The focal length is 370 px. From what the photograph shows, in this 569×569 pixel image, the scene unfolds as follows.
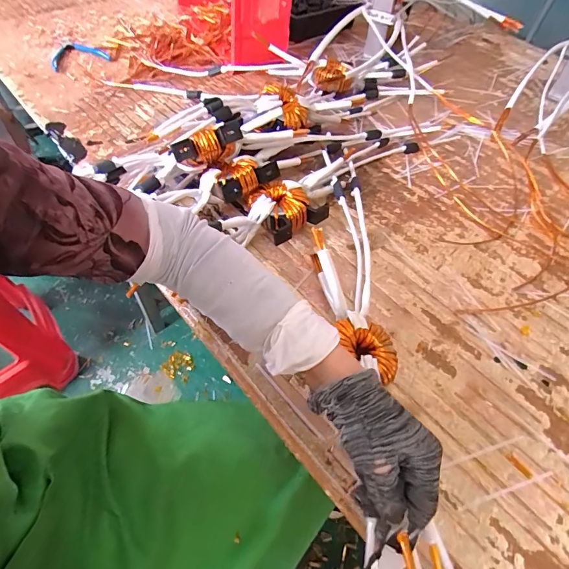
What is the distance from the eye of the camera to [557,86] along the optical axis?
86.7 centimetres

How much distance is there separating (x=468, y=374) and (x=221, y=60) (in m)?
0.803

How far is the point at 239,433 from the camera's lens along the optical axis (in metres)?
0.465

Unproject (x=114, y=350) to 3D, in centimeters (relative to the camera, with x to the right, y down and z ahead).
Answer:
(-54.6, 21.3, 119.0)

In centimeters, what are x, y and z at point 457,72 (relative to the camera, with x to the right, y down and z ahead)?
(40.2, -49.4, 86.4)

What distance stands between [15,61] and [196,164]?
580 millimetres

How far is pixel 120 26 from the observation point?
0.928m

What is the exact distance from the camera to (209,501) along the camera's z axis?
0.448m

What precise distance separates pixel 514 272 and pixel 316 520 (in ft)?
1.502

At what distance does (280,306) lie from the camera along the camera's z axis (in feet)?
1.066

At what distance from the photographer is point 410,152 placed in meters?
0.690

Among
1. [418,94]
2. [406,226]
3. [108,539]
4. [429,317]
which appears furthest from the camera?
[418,94]

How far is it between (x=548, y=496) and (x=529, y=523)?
0.037m

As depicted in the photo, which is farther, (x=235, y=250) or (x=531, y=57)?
(x=531, y=57)

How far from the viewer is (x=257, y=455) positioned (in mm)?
443

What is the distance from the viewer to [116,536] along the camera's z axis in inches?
15.85

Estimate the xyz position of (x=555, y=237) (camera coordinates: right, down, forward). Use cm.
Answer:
(43.5, -7.6, 59.7)

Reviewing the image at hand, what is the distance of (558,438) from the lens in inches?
16.40

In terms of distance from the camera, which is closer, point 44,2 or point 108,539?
point 108,539

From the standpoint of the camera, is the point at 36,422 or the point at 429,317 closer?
the point at 36,422

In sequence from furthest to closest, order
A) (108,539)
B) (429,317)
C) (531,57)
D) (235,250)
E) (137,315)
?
(137,315) > (531,57) > (429,317) > (108,539) > (235,250)

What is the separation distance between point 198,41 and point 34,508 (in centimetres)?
93.0

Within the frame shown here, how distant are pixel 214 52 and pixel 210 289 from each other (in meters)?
0.734
